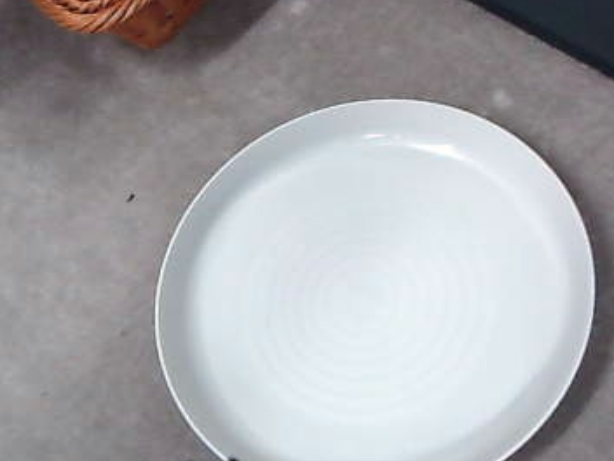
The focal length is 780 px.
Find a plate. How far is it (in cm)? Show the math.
Position in the image: (374, 299)
Edge pixels: (156, 302), (592, 302)
Apparent span = 592 - 156 = 436 px
Actual span ≈ 18.3 cm
Distance = focal length · actual span / apparent span = 780 · 18.3 / 436 = 32.7 cm
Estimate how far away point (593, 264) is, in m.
0.30
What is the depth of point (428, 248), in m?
0.35
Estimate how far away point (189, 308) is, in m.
0.37
